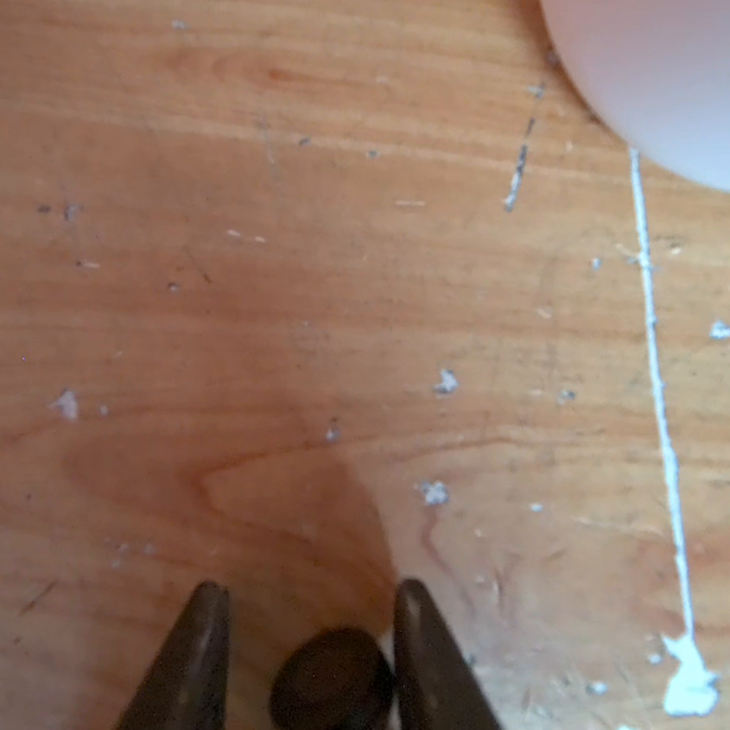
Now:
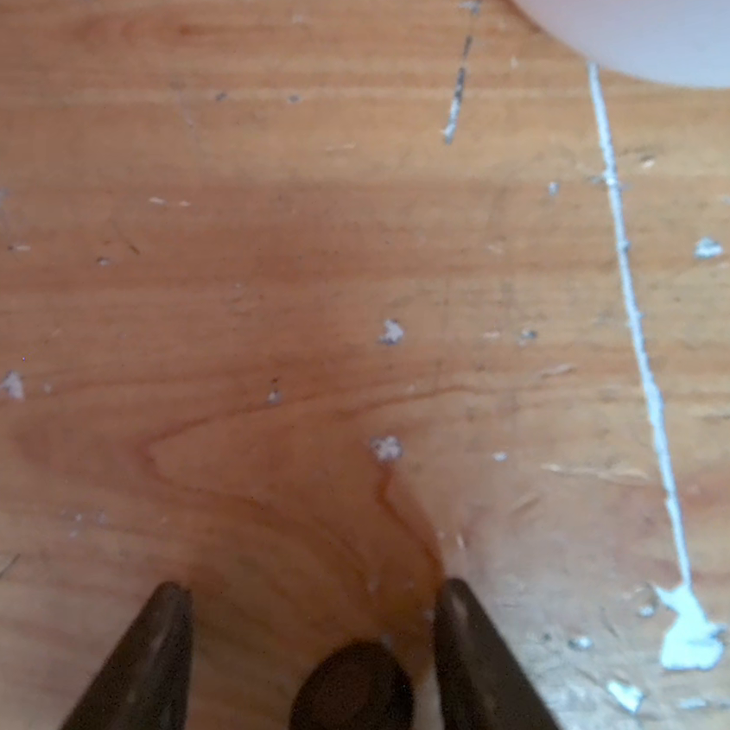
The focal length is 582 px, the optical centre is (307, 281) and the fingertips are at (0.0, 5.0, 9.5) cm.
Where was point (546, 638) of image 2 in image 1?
[566, 683]
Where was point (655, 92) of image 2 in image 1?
[684, 188]
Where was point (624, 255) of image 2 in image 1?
[651, 329]
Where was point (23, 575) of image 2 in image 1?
[58, 605]
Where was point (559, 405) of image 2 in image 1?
[590, 462]
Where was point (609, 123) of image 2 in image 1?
[645, 211]
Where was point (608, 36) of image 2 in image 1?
[670, 138]
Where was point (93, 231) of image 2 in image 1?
[167, 256]
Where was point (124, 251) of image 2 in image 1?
[196, 280]
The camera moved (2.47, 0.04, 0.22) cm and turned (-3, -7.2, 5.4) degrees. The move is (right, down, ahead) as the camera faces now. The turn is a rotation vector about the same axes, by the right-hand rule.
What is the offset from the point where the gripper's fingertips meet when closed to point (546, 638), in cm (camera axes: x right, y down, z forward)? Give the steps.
Same point in image 1: (566, 683)
Lens distortion: small
Without the rotation = (566, 683) rotated by (3, 7.2, -5.4) degrees = (686, 636)
Shift in x = 686 - 546 = 140 px
Pixels from centre = 686 - 307 = 379 px
Depth = (focal length · move right - pixels from centre · move ahead) / shift = (582 · 2.47 - 379 · 0.22) / 140 = (1437.54 - 83.38) / 140 = 1354.16 / 140 = 9.7 cm
Right of the camera ≈ 4.0 cm
Down from the camera ≈ 5.6 cm
From the fingertips = (right, down, depth) - fingertips = (4.0, 5.6, 9.7) - (0.0, 5.0, 9.5) = (4.0, 0.6, 0.2) cm
Would the fingertips close on that exact spot? maybe
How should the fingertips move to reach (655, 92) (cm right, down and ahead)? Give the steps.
Same point in image 1: (684, 188)
Lens distortion: small
Without the rotation = (684, 188) rotated by (3, 7.2, -5.4) degrees = (790, 103)
Shift in x = 790 - 655 = 135 px
Pixels from centre = 790 - 307 = 483 px
Depth = (focal length · move right - pixels from centre · move ahead) / shift = (582 · 2.47 - 483 · 0.22) / 135 = (1437.54 - 106.26) / 135 = 1331.28 / 135 = 9.9 cm
Right of the camera ≈ 5.9 cm
Down from the camera ≈ -3.0 cm
From the fingertips = (right, down, depth) - fingertips = (5.9, -3.0, 9.9) - (0.0, 5.0, 9.5) = (5.9, -8.0, 0.4) cm
Would the fingertips close on that exact spot? no
